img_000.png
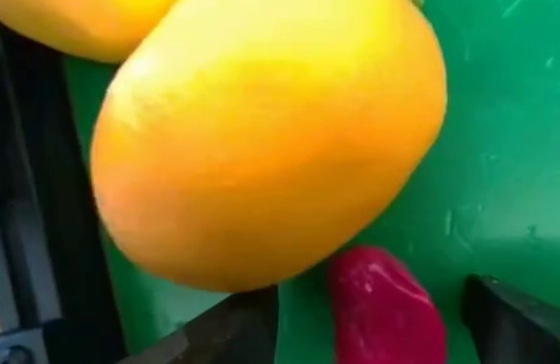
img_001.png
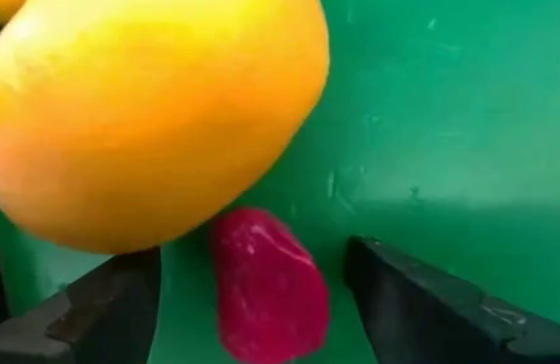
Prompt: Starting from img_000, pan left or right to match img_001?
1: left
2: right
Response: 2: right

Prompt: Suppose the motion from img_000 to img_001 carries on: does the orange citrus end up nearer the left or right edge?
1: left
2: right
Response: 1: left

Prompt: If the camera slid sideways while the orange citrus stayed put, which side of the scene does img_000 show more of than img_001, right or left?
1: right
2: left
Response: 2: left

